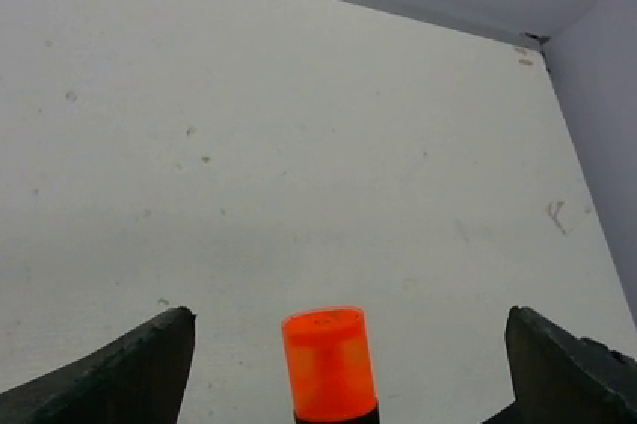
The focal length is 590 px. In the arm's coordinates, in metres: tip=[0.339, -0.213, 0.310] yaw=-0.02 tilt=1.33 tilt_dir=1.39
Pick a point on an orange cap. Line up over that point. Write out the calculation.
Orange cap: at (328, 355)
Where the gripper would land: (297, 345)
Offset right in the picture ≈ 0.009 m
Offset up in the picture ≈ -0.002 m
Picture right, in the arm's axes = (cos(yaw), sin(yaw)) = (cos(-0.02), sin(-0.02)) = (1.000, -0.020)
Picture up, in the arm's axes = (-sin(yaw), cos(yaw)) = (0.020, 1.000)
Move = offset right × picture right + offset up × picture up = 0.009 × (1.000, -0.020) + (-0.002) × (0.020, 1.000) = (0.009, -0.002) m
Target = tip + move = (0.339, -0.213) + (0.009, -0.002) = (0.348, -0.215) m
Distance to move = √(0.009² + (-0.002)²) = 0.009 m
Lined up already (within 0.02 m)? 0.009 < 0.02, so yes
